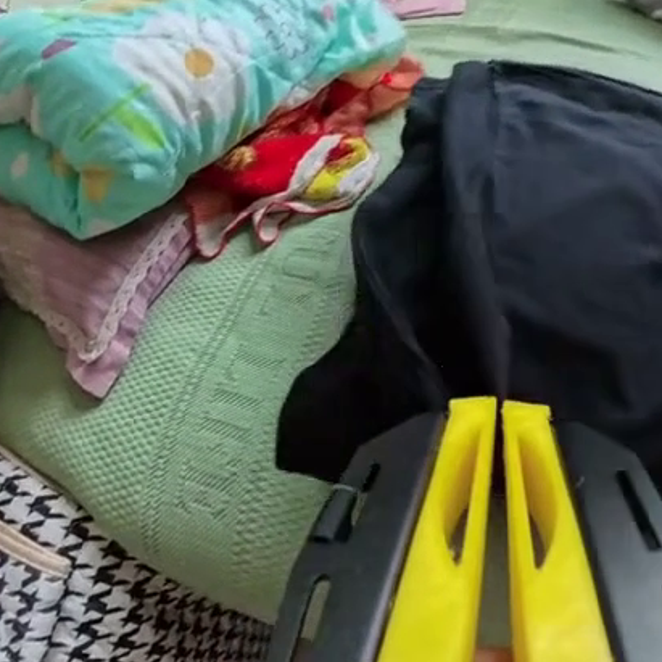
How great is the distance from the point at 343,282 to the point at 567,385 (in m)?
0.24

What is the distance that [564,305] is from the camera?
239 mm

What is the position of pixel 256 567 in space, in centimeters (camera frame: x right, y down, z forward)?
(-6.6, 17.2, 32.1)

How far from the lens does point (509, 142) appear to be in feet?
1.00

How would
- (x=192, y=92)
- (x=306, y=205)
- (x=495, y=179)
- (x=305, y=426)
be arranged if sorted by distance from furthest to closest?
(x=306, y=205)
(x=192, y=92)
(x=495, y=179)
(x=305, y=426)

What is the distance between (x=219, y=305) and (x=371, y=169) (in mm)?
222

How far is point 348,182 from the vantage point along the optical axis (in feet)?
1.62

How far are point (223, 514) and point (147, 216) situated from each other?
0.29 meters

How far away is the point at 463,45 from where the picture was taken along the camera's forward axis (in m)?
0.74

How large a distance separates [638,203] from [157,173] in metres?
0.37

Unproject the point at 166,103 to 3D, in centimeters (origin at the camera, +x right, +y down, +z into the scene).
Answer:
(-14.6, -18.7, 36.1)

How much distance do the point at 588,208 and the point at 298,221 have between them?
0.30 m

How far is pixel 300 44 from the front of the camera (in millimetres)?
466

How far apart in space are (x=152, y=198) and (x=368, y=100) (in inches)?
13.13

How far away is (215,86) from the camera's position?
39.1cm

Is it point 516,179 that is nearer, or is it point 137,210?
point 516,179

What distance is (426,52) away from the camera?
74.1cm

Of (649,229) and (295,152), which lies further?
(295,152)

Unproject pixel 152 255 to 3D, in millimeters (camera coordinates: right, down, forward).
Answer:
(-177, -76, 446)

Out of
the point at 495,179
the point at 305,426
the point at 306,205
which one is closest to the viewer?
the point at 305,426

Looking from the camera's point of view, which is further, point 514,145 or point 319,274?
point 319,274

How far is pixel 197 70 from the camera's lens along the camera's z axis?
381 mm

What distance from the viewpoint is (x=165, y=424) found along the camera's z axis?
1.246 ft
